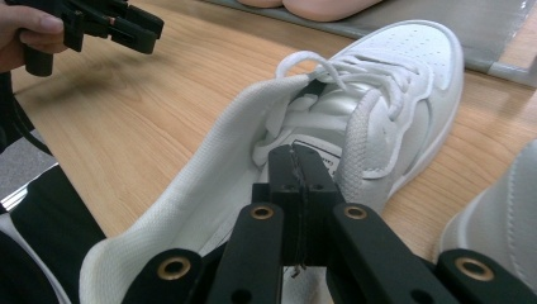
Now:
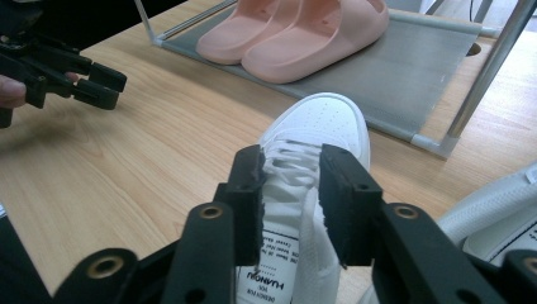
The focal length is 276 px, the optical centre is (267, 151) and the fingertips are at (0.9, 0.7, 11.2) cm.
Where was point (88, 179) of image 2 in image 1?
[128, 121]
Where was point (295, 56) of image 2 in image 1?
out of view
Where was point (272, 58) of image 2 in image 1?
out of view
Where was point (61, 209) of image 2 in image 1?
[104, 150]
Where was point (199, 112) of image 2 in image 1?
[239, 55]
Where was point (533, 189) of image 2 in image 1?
out of view
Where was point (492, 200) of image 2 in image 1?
out of view
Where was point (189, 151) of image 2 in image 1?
[231, 92]
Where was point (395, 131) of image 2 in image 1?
[468, 60]
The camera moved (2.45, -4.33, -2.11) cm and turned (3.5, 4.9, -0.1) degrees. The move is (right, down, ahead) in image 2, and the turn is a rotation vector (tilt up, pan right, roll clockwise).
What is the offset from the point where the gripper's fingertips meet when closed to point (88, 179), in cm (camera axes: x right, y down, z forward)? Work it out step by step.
Same point in image 1: (128, 121)
Lens distortion: small
With the camera's turn undone = (128, 121) rotated by (-3.5, -4.9, 0.1) degrees = (98, 137)
Disparity in y = 137 - 179 = -42 px
Pixels from centre = 137 - 151 = -14 px
Depth = (focal length * move down - pixels from centre * move ahead) / disparity = (276 * (-4.33) - (-14) * (-2.11)) / (-42) = (-1195.08 - 29.54) / (-42) = -1224.62 / (-42) = 29.2 cm
Right of the camera ≈ -19.1 cm
Down from the camera ≈ 3.0 cm
From the fingertips = (right, down, depth) - fingertips = (-19.1, 3.0, 29.2) - (0.9, 0.7, 11.2) = (-20.0, 2.3, 18.0) cm
Between the fingers? no
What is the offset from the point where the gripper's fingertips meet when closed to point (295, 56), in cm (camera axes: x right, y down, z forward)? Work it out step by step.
Same point in image 1: out of view, so can't triangulate
Depth by eye ≈ 34.3 cm
Right of the camera = (x - centre x) * depth / focal length = (295 - 267) * 34.3 / 276 = 3.5 cm
Down from the camera = (y - centre y) * depth / focal length = (56 - 151) * 34.3 / 276 = -11.8 cm
From the fingertips = (right, down, depth) - fingertips = (3.5, -11.8, 34.3) - (0.9, 0.7, 11.2) = (2.6, -12.5, 23.1) cm
Between the fingers? no
